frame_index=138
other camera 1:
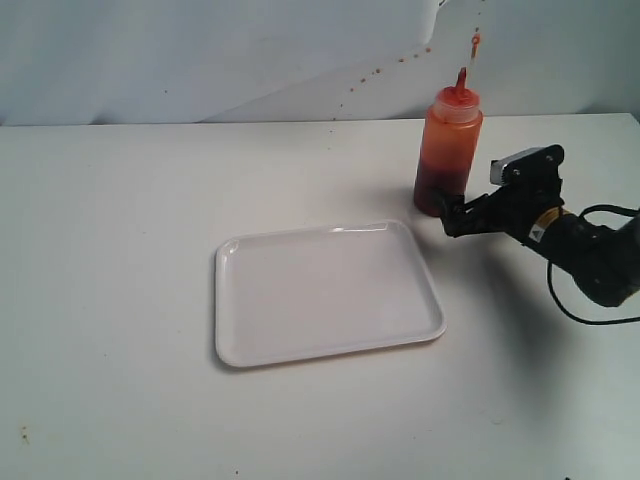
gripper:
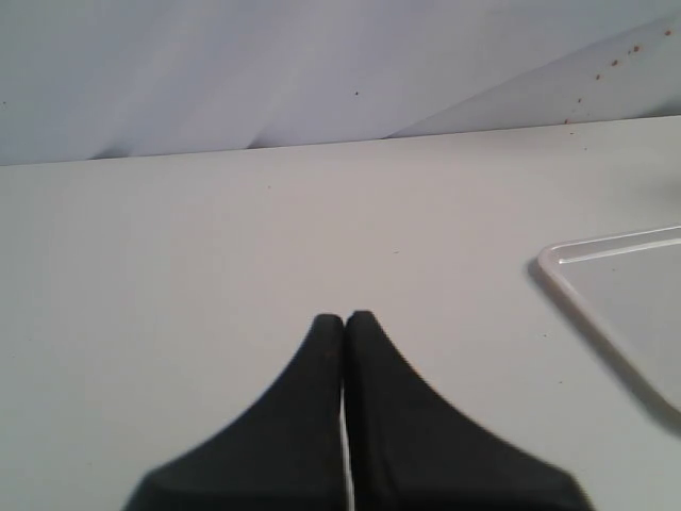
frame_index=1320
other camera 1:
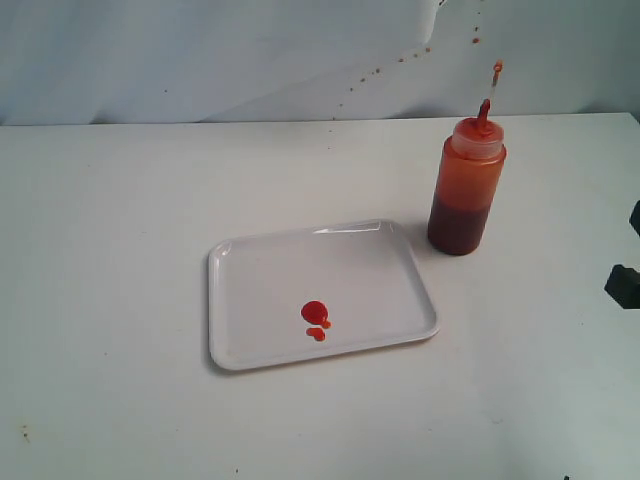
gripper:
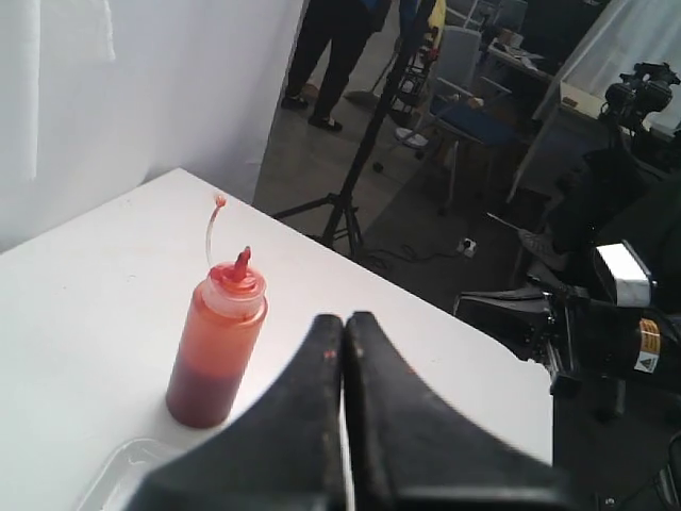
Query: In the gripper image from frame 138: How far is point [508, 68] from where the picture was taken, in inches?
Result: The depth is 27.0 inches.
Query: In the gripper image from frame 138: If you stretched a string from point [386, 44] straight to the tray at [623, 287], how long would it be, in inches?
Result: approx 15.9 inches
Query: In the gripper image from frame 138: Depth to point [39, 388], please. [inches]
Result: Roughly 14.7 inches.
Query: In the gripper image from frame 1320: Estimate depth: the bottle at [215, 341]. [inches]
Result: Depth: 18.4 inches.
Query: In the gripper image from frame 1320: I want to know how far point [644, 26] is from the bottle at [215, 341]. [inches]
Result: The distance is about 123.9 inches.
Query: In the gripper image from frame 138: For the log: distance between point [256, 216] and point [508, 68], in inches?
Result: My estimate is 15.1 inches.
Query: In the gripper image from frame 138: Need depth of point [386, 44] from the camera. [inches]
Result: Roughly 26.0 inches from the viewpoint.
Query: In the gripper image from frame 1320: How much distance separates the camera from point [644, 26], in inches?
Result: Roughly 110.6 inches.
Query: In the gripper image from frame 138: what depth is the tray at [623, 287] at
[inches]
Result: 16.6 inches or so.
